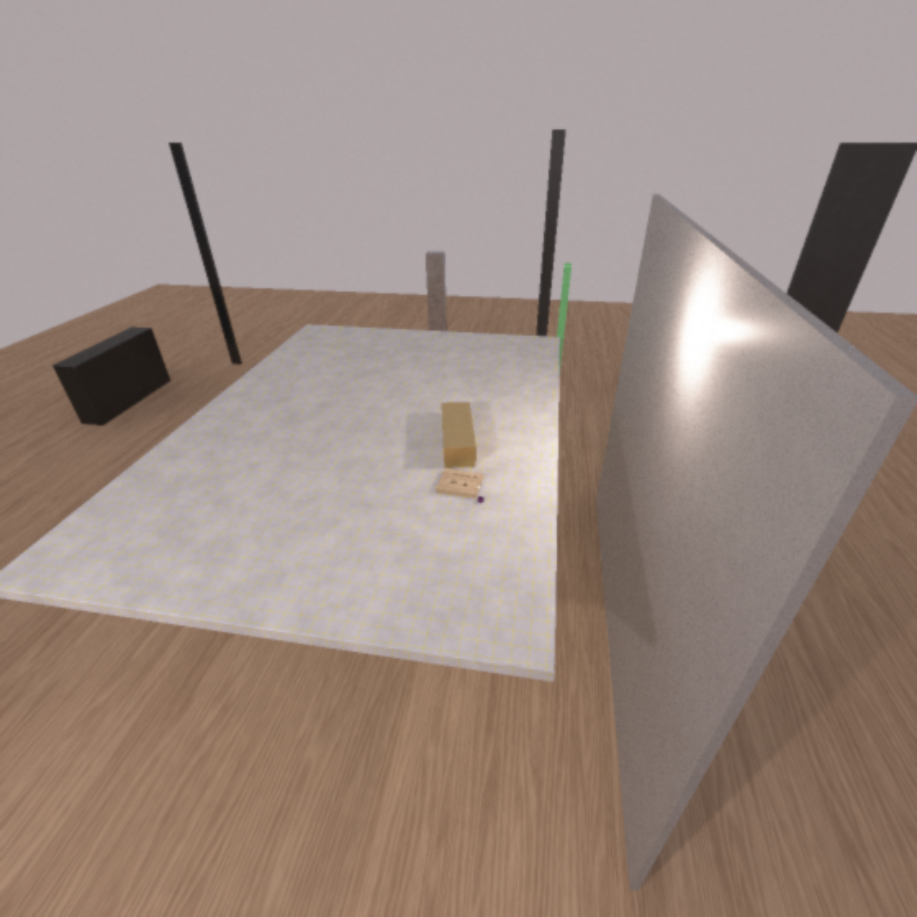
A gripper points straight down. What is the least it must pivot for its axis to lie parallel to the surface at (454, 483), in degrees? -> 89
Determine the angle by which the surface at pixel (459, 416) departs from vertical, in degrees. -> 90
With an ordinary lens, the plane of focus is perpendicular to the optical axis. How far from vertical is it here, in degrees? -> 34
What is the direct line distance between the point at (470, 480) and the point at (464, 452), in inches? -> 3.3
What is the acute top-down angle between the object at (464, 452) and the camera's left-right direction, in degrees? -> 87
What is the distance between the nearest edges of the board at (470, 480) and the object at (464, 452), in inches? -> 0.7
